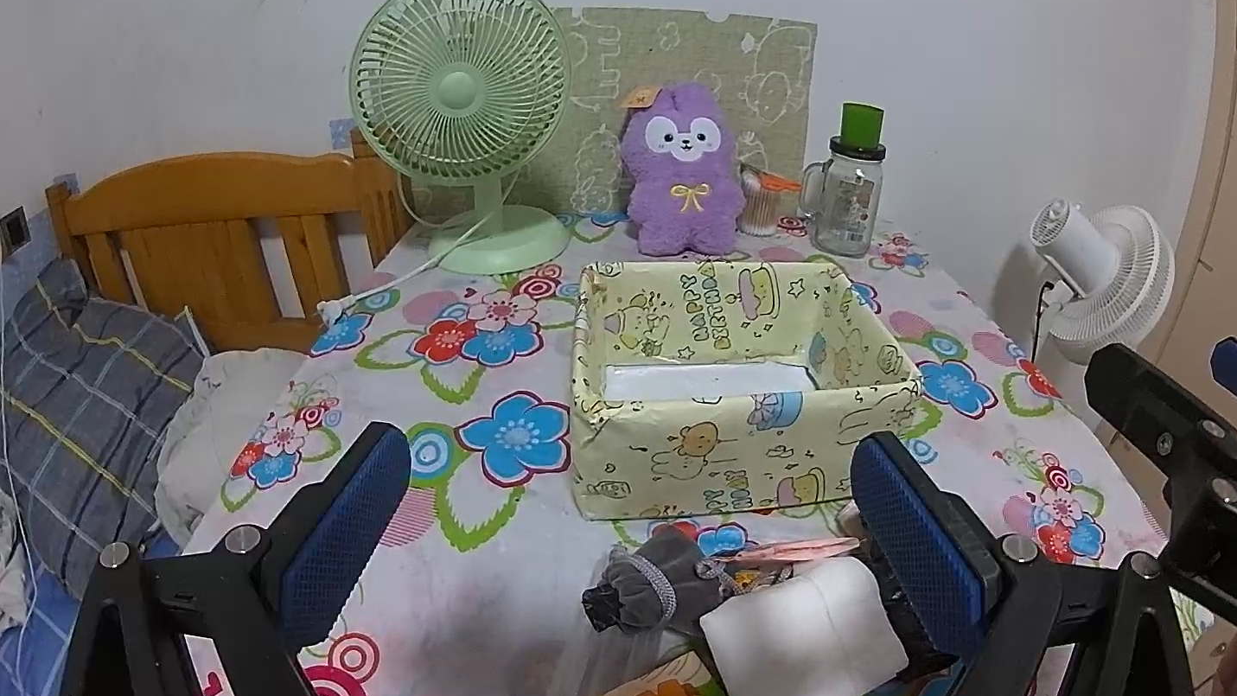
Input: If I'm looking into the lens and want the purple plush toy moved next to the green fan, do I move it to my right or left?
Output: Right.
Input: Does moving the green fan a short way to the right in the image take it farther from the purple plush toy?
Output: No.
